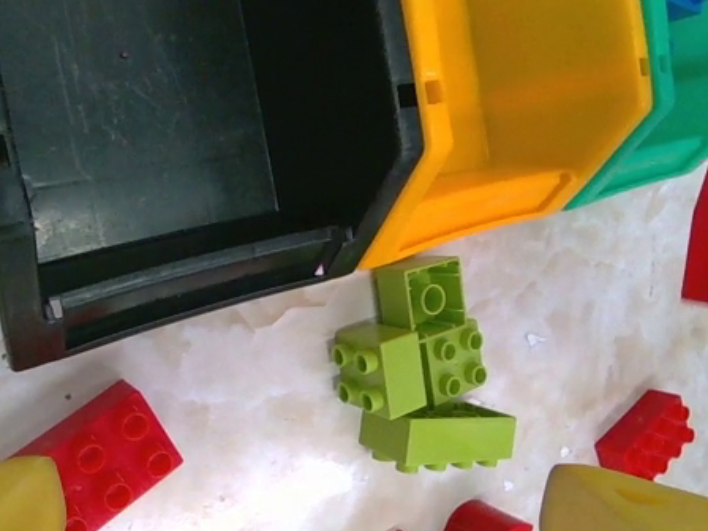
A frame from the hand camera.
| the surface at (228, 13) camera range (inches) | 9 |
| the surface at (291, 455) distance from lens (inches) | 10 |
| the surface at (283, 332) ↔ the surface at (557, 163) distance (inches) | 6 |
| farther from lens, the surface at (639, 161) or the surface at (283, 332) | surface at (639, 161) |
| depth margin the surface at (509, 193) over the surface at (568, 527) (inches) | 7 |
| the surface at (557, 163) depth from viewpoint (inches) | 11 |
| true distance the surface at (568, 527) to the surface at (639, 161) (inches) | 11 |
